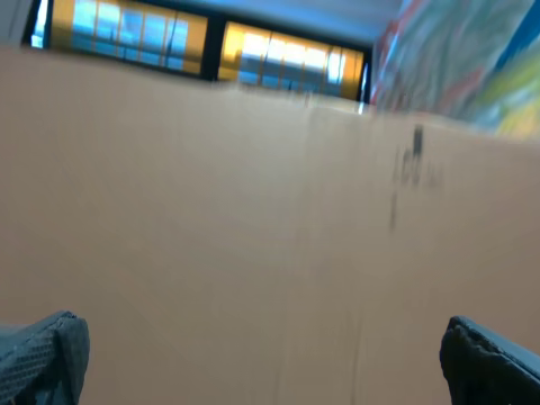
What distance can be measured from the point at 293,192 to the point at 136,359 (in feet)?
1.331

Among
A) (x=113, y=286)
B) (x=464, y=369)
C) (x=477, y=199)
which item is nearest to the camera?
(x=464, y=369)

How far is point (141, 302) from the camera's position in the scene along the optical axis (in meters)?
0.634

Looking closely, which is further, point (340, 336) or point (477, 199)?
point (477, 199)

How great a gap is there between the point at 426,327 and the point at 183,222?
0.508 m

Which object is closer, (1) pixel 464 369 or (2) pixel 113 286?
(1) pixel 464 369

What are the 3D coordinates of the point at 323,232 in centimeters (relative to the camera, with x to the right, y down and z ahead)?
(10.2, 5.7, 70.3)

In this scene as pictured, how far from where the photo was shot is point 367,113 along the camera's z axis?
29.63 inches

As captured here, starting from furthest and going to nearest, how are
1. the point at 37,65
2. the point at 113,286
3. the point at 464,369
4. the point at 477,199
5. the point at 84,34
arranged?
1. the point at 84,34
2. the point at 477,199
3. the point at 37,65
4. the point at 113,286
5. the point at 464,369

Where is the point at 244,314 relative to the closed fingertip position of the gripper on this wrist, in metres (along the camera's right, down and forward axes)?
(-0.043, 0.168, 0.562)

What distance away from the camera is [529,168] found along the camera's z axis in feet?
2.636

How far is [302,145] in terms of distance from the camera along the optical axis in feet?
2.366

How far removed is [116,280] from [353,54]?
314.5 cm

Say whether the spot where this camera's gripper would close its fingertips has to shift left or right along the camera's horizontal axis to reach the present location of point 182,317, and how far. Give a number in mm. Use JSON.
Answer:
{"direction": "left", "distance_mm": 151}

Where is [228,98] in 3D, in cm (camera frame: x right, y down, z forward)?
(-8.1, -20.4, 71.6)

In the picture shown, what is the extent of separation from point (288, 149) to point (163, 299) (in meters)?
0.363

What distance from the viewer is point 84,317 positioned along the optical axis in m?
0.617

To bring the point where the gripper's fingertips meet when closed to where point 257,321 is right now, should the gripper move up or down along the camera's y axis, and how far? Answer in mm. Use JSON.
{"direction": "down", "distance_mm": 180}

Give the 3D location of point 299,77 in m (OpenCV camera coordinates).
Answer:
(0.253, -1.075, 3.139)

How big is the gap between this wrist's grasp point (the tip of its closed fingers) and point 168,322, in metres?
0.594

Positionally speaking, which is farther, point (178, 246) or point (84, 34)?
point (84, 34)

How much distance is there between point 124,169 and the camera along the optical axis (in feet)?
2.184

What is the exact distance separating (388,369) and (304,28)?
3050 millimetres

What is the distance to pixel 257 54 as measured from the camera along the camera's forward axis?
3.094 meters

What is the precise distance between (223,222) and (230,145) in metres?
0.148

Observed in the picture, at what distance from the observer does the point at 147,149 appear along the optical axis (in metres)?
0.678

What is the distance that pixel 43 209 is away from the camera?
0.636m
